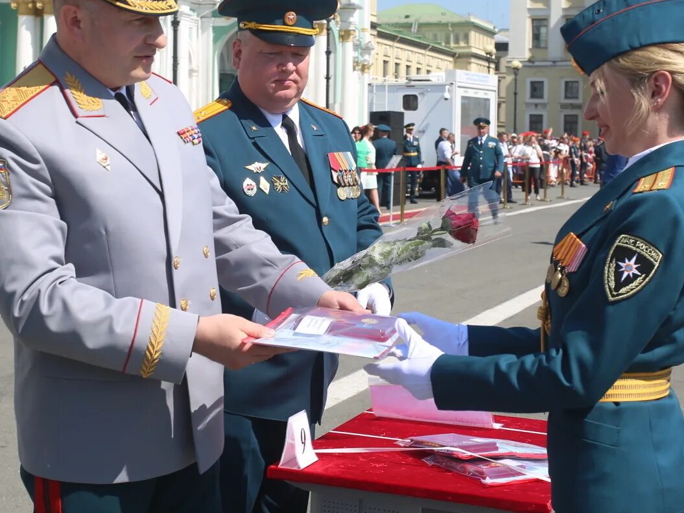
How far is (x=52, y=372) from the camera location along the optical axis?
276 centimetres

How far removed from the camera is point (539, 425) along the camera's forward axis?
3.60m

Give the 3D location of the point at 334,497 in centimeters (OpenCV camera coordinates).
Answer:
(-2, 64, 308)

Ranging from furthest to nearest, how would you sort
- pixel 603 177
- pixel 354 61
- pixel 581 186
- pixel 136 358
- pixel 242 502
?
pixel 354 61 → pixel 581 186 → pixel 603 177 → pixel 242 502 → pixel 136 358

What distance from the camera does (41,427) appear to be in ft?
9.09

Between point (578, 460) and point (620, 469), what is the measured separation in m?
0.09

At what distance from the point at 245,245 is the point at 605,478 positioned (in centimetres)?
137

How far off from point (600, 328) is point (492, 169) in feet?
69.9

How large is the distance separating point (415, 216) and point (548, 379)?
1.15 m

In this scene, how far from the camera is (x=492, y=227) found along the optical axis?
374 cm

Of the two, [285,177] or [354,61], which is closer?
[285,177]

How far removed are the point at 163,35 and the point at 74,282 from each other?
0.80 m

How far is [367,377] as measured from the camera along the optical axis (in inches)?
328

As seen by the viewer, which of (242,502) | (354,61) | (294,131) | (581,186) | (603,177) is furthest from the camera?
(354,61)

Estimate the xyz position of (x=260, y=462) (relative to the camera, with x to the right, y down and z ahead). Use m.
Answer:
(-0.26, 0.65, 3.67)

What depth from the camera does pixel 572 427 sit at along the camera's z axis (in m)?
2.64

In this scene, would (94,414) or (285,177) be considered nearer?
(94,414)

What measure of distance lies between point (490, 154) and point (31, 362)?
2121cm

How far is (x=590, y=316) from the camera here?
251 cm

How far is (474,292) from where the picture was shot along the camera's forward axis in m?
13.1

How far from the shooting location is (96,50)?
2.85 metres

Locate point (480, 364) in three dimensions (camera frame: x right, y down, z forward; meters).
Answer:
(0.31, 0.24, 2.66)

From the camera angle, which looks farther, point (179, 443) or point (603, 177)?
point (603, 177)
